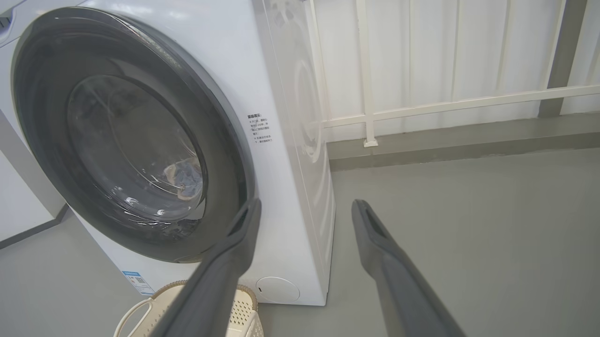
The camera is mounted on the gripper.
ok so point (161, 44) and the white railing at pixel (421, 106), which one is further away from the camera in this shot The more distant is the white railing at pixel (421, 106).
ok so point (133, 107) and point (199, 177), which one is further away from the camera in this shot The more distant is point (199, 177).
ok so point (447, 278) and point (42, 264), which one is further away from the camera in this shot The more distant is point (42, 264).
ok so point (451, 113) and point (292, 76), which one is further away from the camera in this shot The more distant is point (451, 113).
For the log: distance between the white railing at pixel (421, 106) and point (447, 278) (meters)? I'd say 0.915 metres.
